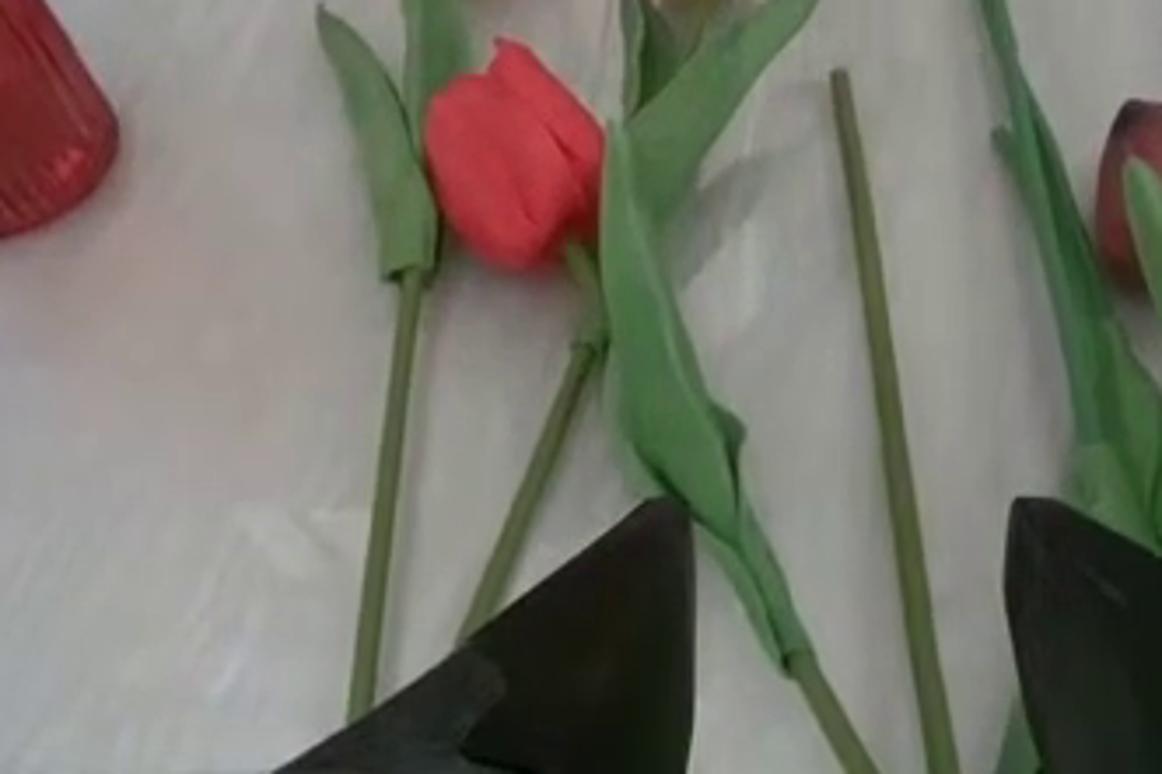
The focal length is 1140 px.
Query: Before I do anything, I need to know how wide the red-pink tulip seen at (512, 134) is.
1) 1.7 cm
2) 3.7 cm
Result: 2
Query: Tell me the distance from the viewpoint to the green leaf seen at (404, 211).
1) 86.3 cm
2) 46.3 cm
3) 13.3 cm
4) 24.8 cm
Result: 4
